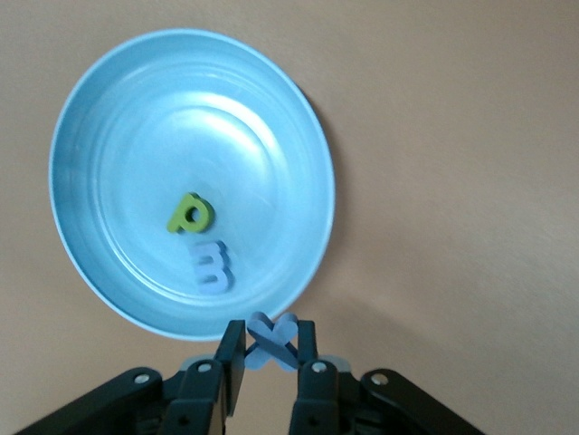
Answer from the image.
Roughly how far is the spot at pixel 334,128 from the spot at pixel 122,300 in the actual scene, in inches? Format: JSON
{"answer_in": 7.6}

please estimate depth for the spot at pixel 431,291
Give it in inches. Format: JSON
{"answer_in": 9.1}

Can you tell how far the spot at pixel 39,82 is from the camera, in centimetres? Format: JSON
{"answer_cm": 26.4}

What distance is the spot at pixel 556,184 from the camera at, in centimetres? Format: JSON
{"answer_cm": 20.6}

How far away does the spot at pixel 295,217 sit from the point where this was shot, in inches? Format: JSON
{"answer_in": 9.1}

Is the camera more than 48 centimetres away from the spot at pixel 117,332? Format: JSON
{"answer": false}

